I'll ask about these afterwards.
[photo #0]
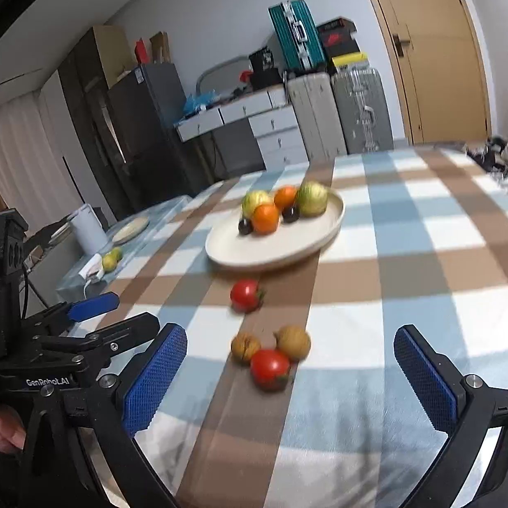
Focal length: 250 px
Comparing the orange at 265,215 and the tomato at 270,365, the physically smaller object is the tomato.
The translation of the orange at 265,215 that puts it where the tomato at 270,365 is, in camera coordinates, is 0.02 m right, 0.13 m down and 0.18 m back.
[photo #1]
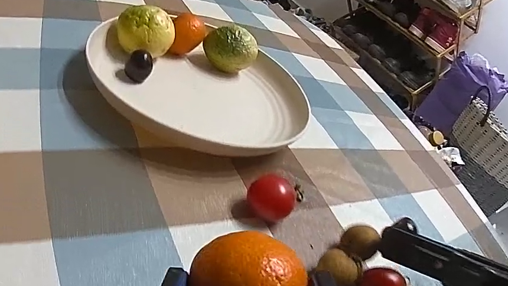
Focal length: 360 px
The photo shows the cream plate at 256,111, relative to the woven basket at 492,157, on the left.
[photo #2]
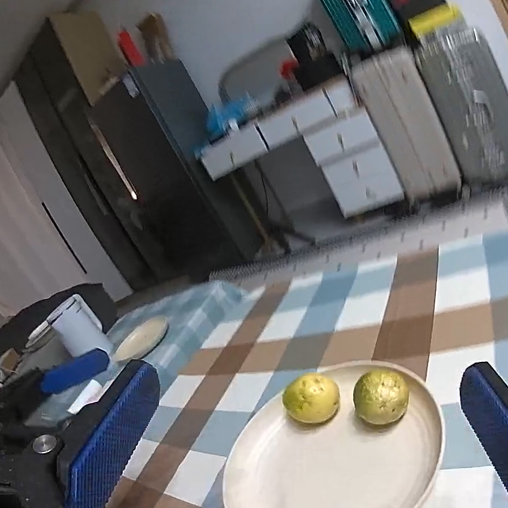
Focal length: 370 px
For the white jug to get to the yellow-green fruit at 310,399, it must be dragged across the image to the right.
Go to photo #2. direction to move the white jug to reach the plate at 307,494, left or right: right
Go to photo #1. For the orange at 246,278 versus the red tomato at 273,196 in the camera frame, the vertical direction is down.
